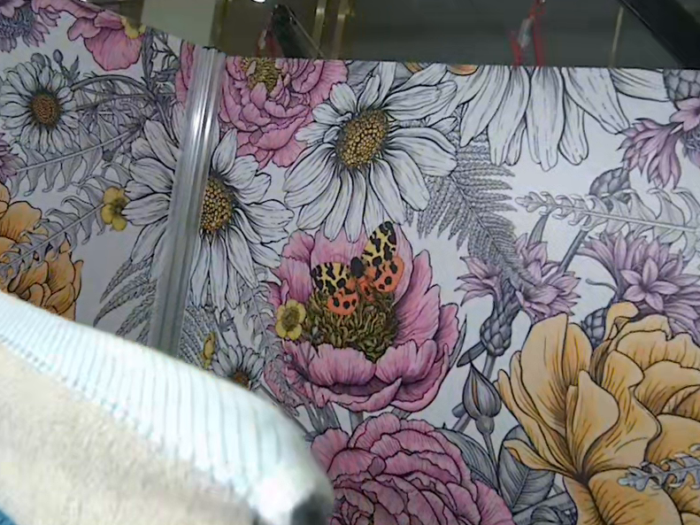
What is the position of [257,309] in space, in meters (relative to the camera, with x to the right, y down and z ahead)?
(-0.156, 0.070, 0.971)

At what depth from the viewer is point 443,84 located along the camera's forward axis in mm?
799

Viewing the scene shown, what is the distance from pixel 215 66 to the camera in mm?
1007

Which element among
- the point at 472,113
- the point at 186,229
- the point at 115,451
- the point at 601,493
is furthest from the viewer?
the point at 186,229

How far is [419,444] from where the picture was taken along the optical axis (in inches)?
32.17

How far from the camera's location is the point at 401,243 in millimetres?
833

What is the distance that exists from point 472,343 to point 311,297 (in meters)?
0.256

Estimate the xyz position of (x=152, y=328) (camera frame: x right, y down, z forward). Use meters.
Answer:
(-0.355, 0.109, 1.038)

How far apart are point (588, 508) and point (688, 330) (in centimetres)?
21.0

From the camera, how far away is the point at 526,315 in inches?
29.26

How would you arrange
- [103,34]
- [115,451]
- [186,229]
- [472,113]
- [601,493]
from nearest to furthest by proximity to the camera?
[115,451]
[601,493]
[472,113]
[103,34]
[186,229]

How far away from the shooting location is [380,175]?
2.790ft

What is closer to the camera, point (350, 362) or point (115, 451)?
point (115, 451)

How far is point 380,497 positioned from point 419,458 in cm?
8.4

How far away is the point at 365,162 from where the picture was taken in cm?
86.4

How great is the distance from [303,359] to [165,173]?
0.379 metres

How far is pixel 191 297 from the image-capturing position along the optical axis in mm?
1052

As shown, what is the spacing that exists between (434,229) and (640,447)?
0.318 m

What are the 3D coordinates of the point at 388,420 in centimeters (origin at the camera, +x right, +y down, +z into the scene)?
(4.5, 19.8, 84.1)

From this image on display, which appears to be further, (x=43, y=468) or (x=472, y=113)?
(x=472, y=113)

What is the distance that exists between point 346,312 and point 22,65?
0.560 m

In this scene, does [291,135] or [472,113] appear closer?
[472,113]

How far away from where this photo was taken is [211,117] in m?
1.020
